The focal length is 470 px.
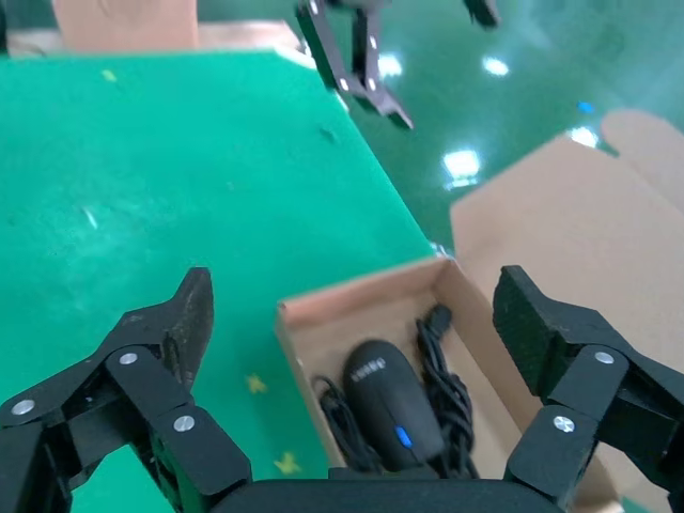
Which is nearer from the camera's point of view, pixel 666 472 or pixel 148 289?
pixel 666 472

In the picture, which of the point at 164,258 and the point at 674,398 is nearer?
the point at 674,398

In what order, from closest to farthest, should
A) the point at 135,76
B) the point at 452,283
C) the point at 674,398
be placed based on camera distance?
the point at 674,398 < the point at 452,283 < the point at 135,76

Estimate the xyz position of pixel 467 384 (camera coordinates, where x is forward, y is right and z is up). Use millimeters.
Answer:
(467, 125, -127)

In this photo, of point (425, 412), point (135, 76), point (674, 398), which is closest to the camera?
point (674, 398)

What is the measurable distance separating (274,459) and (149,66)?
0.552 m

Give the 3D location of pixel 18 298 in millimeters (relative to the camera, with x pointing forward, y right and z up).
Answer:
(388, -278, -36)

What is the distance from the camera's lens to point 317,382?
42.0cm

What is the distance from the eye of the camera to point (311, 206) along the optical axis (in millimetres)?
563

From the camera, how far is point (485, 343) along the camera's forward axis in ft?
1.541

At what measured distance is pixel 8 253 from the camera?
1.344 ft

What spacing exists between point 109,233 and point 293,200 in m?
0.207

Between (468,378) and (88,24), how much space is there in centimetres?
115.2

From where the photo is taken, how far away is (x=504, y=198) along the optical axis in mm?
487

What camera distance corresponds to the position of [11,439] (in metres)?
0.077

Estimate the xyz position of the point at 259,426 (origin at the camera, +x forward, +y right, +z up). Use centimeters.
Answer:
(38.3, -6.9, -14.2)

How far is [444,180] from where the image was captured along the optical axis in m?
1.567

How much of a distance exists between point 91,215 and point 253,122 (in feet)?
0.846

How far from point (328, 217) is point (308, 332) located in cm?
16.5

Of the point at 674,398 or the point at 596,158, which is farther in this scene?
the point at 596,158

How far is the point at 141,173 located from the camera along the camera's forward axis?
514 millimetres

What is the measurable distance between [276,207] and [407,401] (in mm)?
273

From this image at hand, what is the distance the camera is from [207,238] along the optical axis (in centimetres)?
48.6
